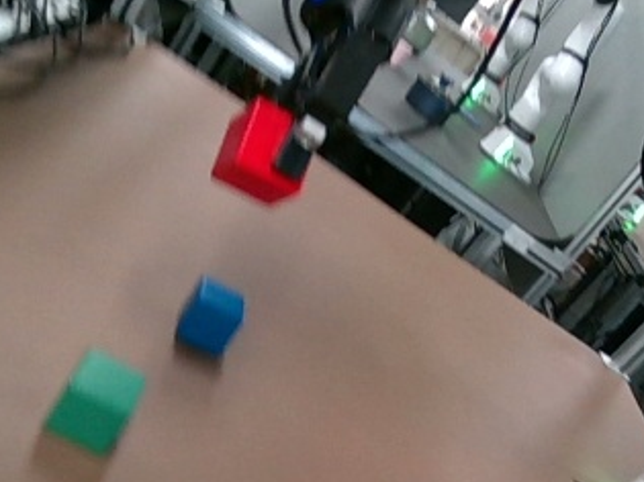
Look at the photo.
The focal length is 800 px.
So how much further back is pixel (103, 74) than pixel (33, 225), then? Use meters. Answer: 0.468 metres
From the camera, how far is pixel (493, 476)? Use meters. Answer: 0.948 metres
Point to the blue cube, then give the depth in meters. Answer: (209, 313), 0.799 metres
